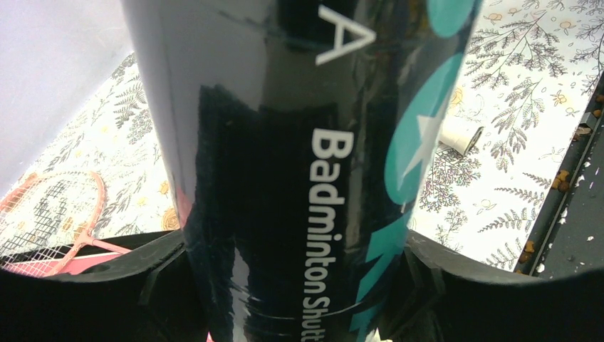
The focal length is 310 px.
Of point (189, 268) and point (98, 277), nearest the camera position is point (98, 277).
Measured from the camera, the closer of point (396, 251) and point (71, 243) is point (396, 251).
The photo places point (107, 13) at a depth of 22 in.
